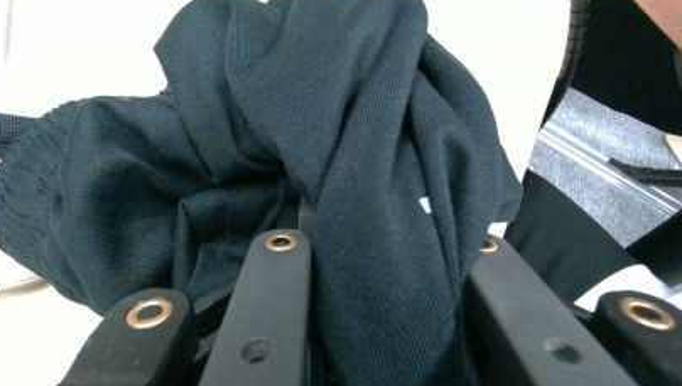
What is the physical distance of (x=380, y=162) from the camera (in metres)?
0.08

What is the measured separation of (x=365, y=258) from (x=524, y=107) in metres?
0.26

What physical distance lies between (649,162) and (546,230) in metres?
1.41

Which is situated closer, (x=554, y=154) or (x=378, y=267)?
(x=378, y=267)

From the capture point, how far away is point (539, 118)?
0.28 metres

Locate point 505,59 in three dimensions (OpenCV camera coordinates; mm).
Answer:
(134, -109, 298)

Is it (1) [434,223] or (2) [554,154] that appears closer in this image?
(1) [434,223]

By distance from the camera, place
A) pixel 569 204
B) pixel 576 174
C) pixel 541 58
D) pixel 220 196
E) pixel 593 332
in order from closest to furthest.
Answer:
pixel 593 332, pixel 220 196, pixel 541 58, pixel 569 204, pixel 576 174

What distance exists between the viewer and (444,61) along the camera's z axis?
8.9cm

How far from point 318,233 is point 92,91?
0.629ft

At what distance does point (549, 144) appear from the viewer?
1296 mm

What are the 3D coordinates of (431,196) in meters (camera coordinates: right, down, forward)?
(0.019, 0.001, 0.078)

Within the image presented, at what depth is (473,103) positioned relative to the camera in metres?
0.09

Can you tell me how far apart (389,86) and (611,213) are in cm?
143.8

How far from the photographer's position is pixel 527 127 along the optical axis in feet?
0.88

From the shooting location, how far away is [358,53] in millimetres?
85

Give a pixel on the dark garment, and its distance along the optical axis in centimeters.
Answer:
(318, 113), 8.3 centimeters

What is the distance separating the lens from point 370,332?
6.9 centimetres
